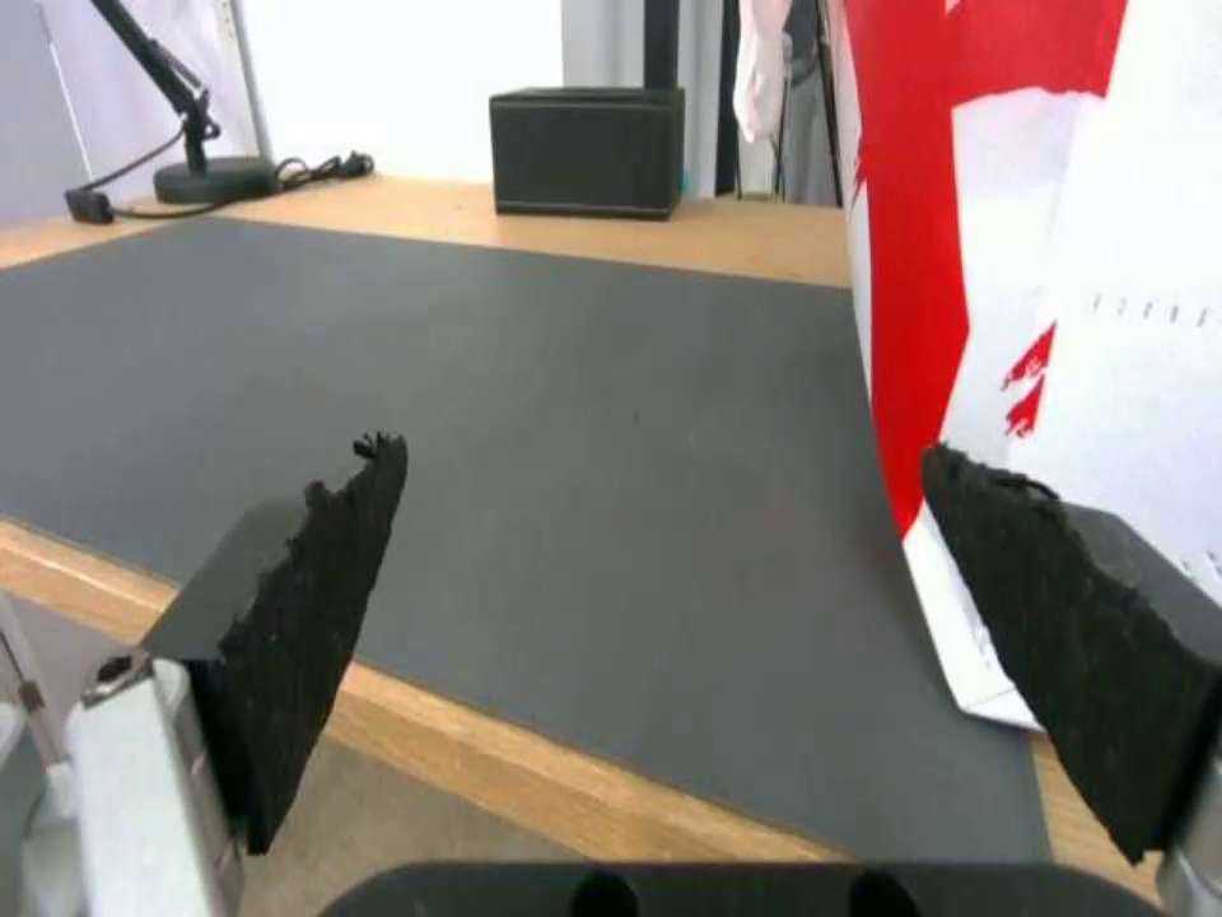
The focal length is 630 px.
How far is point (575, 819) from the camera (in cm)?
20.1
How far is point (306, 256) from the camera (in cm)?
60.2
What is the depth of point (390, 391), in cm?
39.7
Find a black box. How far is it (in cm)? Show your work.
Pixel: (574, 150)
Opposite edges: (493, 150), (683, 154)
Size in pixels = √((683 − 493)² + (154 − 150)²) = 190 px
True size ≈ 21.0 cm
Distance = focal length × true size / size in pixels = 630 × 21.0 / 190 = 69.6 cm
